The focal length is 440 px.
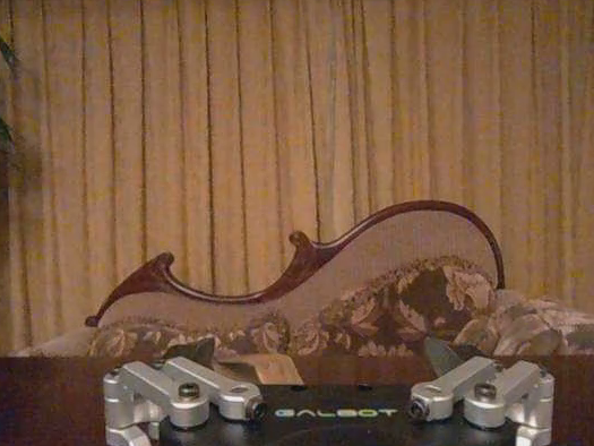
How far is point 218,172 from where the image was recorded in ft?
7.751

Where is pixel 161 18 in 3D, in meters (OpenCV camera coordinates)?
(-0.719, -1.082, 2.392)

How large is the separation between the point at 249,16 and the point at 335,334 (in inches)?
68.72

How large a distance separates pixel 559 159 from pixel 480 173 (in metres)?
0.409

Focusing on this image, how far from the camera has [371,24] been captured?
233.5 cm

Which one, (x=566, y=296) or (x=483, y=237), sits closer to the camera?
(x=483, y=237)

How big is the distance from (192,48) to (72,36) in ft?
2.169

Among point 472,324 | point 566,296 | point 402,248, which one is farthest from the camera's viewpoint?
point 566,296

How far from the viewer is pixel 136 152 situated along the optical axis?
2.391 metres

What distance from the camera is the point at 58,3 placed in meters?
2.426

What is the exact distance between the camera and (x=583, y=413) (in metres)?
0.408

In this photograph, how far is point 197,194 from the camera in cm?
236.9

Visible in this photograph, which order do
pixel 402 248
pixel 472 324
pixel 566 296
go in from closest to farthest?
pixel 472 324, pixel 402 248, pixel 566 296

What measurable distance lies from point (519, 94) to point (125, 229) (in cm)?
218.8

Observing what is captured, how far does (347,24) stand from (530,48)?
93.8cm

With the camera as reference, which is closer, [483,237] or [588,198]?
[483,237]

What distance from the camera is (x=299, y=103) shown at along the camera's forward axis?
7.630 feet

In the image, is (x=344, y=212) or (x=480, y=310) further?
(x=344, y=212)

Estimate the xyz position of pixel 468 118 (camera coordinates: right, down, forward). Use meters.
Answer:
(0.886, -0.537, 2.294)

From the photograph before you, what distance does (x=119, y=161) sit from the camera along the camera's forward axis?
2.398 m

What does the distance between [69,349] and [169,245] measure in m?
0.896

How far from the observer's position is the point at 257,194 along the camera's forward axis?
2.354m

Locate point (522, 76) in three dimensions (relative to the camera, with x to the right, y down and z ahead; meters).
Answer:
(1.152, -0.749, 2.280)
